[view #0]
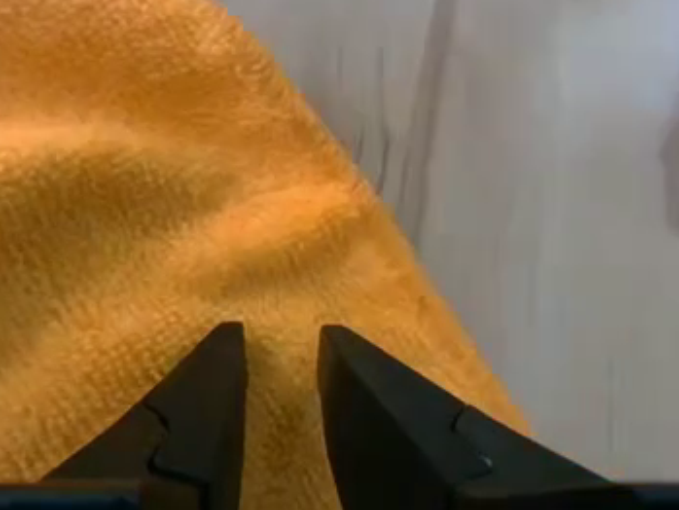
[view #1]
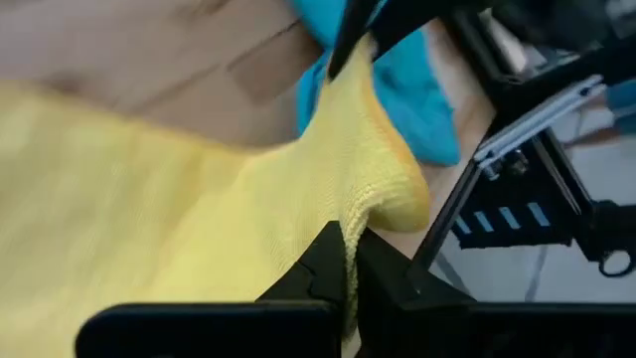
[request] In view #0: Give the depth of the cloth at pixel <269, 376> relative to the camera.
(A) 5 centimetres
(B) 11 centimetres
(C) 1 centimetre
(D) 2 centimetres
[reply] (B)
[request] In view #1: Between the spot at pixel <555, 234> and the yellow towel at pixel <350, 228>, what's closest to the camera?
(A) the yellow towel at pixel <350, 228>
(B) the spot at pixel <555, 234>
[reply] (A)
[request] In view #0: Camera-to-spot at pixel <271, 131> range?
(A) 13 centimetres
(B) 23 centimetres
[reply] (A)
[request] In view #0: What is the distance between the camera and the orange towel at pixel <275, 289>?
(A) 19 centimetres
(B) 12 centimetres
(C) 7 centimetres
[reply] (B)
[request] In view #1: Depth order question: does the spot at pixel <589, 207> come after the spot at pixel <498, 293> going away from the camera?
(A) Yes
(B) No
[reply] (B)
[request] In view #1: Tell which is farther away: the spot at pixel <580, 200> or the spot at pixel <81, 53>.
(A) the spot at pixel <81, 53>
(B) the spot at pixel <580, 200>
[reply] (B)
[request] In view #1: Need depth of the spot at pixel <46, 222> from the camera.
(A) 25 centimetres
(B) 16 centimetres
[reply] (B)
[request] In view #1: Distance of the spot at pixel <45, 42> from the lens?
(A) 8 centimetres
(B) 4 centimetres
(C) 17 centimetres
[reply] (C)
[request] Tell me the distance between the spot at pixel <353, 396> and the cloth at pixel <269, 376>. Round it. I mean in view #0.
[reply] 3 centimetres
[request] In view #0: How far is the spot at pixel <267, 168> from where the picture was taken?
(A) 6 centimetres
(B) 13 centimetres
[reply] (B)
